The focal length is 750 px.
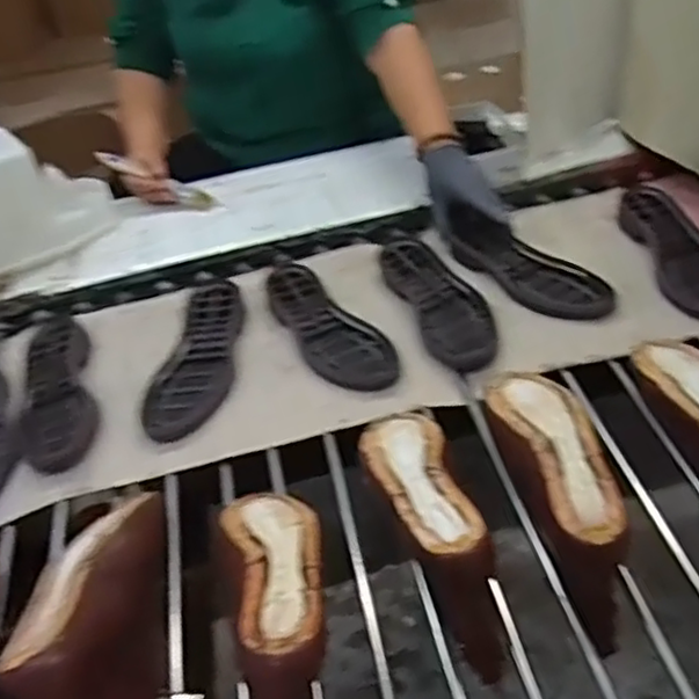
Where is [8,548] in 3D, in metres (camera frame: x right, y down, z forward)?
(-0.347, 0.205, 0.813)

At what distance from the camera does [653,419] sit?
0.775 m

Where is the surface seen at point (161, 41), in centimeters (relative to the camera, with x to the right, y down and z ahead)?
(-32.5, -54.2, 137.6)

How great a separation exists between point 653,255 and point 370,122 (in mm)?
572

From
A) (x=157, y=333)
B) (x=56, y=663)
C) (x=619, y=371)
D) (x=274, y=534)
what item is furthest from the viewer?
(x=157, y=333)

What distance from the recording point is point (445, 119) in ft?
3.608

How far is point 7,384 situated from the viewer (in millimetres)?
1001

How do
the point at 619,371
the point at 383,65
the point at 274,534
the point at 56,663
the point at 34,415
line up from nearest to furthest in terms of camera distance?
the point at 56,663 → the point at 274,534 → the point at 619,371 → the point at 34,415 → the point at 383,65

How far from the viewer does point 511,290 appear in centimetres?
95.6

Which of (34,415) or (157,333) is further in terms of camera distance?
(157,333)

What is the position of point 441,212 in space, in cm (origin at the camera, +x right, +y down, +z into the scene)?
(13.1, -19.4, 106.2)

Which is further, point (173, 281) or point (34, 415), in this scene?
point (173, 281)

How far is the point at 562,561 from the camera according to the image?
0.664 meters

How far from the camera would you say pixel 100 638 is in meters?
0.609

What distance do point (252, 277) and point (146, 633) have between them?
20.74 inches

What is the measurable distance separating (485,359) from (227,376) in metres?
0.310

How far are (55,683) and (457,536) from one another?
1.038 feet

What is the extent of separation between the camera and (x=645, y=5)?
1.036 meters

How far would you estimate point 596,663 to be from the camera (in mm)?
591

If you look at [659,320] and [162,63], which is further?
[162,63]

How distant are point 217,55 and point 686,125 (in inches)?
30.98

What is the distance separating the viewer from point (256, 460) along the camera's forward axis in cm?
84.1

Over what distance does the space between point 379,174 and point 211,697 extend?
840 mm
